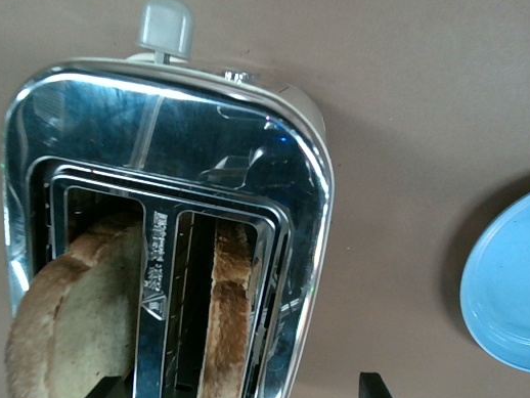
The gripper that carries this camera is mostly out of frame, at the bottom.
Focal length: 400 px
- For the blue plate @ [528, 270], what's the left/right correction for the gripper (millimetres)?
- right: 244 mm
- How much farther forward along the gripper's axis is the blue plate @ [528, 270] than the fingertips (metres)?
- 0.192 m
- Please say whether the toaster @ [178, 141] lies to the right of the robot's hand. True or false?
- false
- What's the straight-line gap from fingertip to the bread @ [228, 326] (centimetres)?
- 2.5 cm
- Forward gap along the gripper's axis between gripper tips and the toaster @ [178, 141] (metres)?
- 0.007 m
